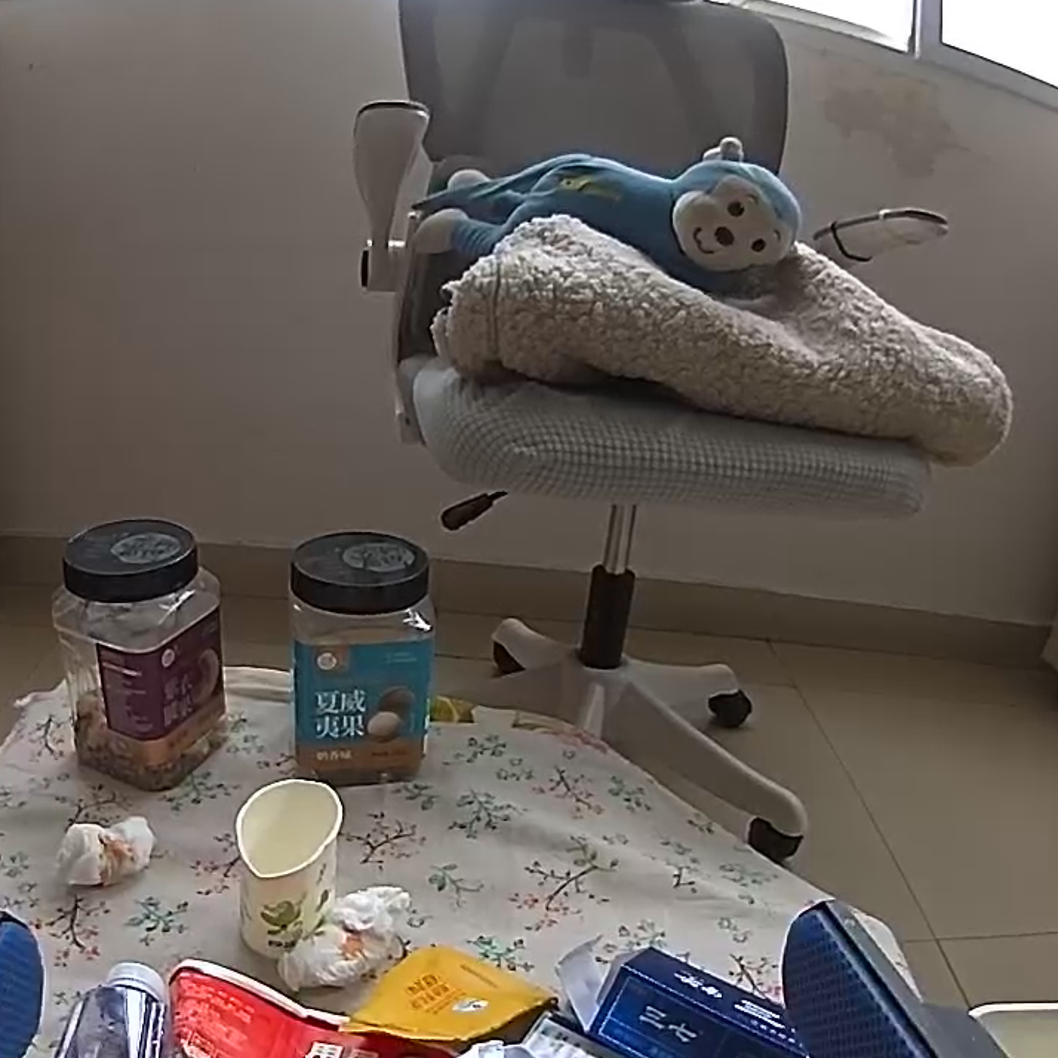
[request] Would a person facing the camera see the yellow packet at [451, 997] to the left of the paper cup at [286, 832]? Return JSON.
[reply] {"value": "yes"}
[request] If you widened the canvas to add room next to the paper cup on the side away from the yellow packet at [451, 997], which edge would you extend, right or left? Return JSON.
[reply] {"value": "left"}
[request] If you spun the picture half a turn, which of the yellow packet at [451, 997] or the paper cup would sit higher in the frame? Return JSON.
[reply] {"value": "the yellow packet"}
